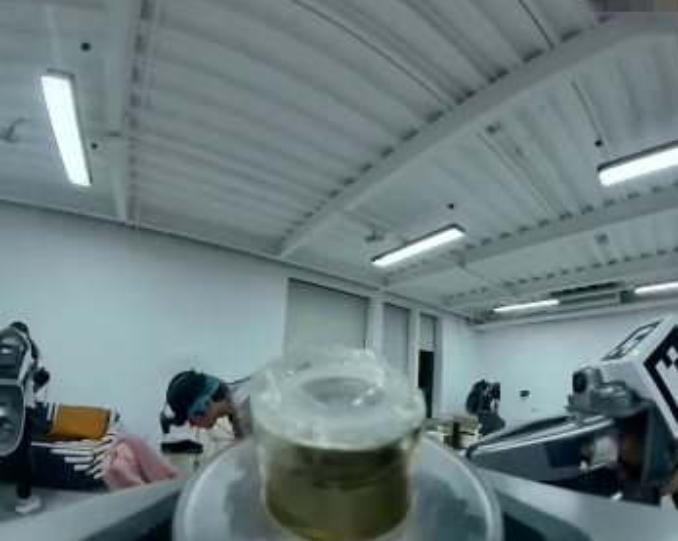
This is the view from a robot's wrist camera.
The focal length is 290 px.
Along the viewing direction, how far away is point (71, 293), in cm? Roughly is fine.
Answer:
258
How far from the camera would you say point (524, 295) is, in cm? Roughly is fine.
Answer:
472
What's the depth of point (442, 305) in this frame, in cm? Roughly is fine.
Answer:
571
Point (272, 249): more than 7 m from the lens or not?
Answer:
No.
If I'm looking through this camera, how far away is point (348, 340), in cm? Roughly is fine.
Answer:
466
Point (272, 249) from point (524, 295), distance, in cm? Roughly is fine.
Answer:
425
